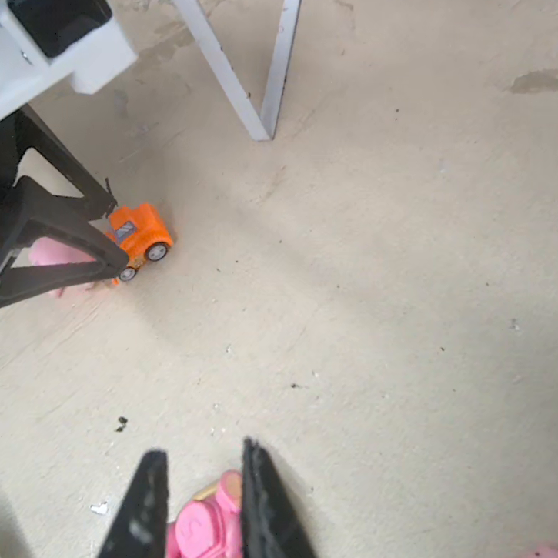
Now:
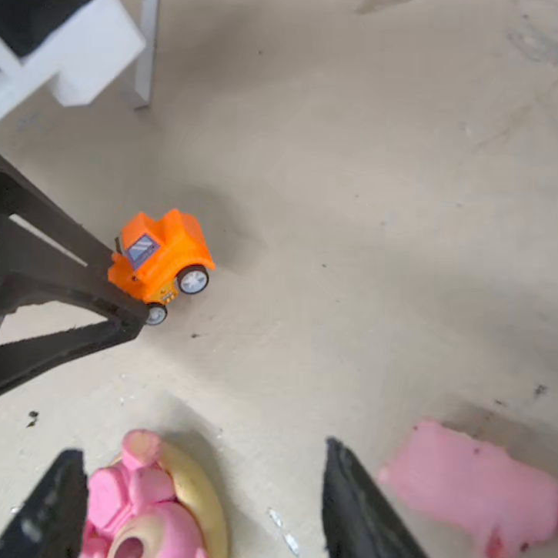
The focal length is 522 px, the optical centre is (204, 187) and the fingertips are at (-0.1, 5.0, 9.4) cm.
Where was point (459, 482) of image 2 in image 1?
out of view
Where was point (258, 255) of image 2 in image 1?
[371, 320]
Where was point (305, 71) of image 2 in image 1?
[445, 140]
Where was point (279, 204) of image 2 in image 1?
[400, 272]
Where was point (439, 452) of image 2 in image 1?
out of view
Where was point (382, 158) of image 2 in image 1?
[521, 251]
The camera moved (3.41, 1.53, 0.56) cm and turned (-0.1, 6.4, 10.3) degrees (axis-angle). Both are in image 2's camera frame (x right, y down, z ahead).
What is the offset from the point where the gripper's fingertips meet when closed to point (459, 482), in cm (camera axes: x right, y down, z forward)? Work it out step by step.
Same point in image 1: out of view, so can't triangulate
Estimated depth ≈ 15.3 cm
Right of the camera ≈ 7.5 cm
Down from the camera ≈ 8.1 cm
From the fingertips = (right, down, depth) - fingertips = (7.5, 8.1, 15.3) - (-0.1, 5.0, 9.4) = (7.6, 3.1, 5.9) cm
Would closing now pinch that exact spot? no
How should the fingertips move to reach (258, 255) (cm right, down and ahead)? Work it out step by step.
Same point in image 1: (371, 320)
Lens distortion: small
Corrected for the turn = (371, 320) rotated by (0.1, -6.4, -10.3) degrees = (329, 289)
Shift in x = 329 - 258 = 71 px
Pixels from centre = 329 - 204 = 125 px
Depth = (focal length × move right - pixels from centre × move ahead) / shift = (522 × 3.41 - 125 × 0.56) / 71 = (1780.02 - 70) / 71 = 1710.02 / 71 = 24.1 cm
Right of the camera = (x - centre x) × depth / focal length = (258 - 204) × 24.1 / 522 = 2.5 cm
Down from the camera = (y - centre y) × depth / focal length = (255 - 187) × 24.1 / 522 = 3.1 cm
From the fingertips = (right, down, depth) - fingertips = (2.5, 3.1, 24.1) - (-0.1, 5.0, 9.4) = (2.6, -1.9, 14.7) cm
Would closing now pinch that exact spot? no
